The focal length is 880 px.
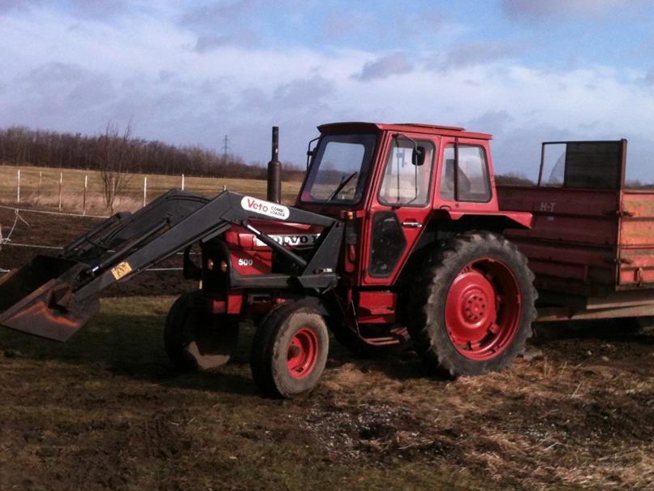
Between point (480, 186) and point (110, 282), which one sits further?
point (480, 186)

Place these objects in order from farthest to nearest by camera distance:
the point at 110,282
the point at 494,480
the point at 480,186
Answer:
the point at 480,186 > the point at 110,282 > the point at 494,480

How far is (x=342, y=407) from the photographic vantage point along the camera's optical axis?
710 centimetres

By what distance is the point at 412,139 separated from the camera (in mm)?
7819

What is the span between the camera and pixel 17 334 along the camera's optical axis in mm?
9424

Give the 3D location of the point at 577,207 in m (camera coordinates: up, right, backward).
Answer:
(0.40, 2.62, -9.05)

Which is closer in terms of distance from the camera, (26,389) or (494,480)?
(494,480)

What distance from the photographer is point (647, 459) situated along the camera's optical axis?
576 cm

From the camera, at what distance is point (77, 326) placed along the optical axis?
6.51m

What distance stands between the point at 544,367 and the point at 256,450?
381 cm

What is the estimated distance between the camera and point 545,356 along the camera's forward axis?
925 centimetres

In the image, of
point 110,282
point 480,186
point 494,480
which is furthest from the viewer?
point 480,186

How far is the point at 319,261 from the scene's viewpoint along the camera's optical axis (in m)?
7.49

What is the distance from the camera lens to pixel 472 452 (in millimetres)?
5967

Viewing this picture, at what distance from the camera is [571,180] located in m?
10.0

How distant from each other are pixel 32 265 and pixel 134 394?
1.30 meters

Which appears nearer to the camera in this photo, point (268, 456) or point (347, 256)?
point (268, 456)

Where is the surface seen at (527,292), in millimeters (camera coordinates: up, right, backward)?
(-455, 1943, -8376)

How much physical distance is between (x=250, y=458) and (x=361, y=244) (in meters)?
2.51

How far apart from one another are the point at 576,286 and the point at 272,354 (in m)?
3.62

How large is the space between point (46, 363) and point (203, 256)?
1914 mm

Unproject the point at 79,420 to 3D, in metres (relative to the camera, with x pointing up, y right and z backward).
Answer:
(-1.27, -1.79, -6.46)

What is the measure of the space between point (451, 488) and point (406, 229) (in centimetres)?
302
